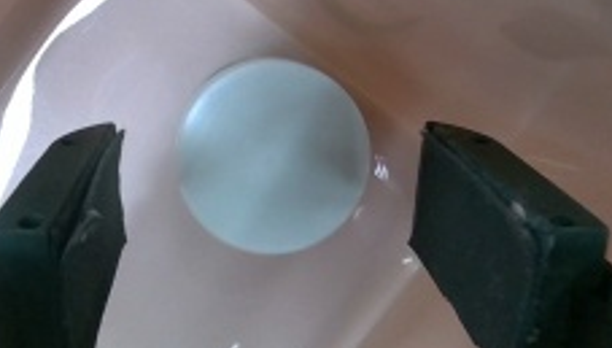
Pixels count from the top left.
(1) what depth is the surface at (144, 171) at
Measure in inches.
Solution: 6.7 in.
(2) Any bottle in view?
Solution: Nope.
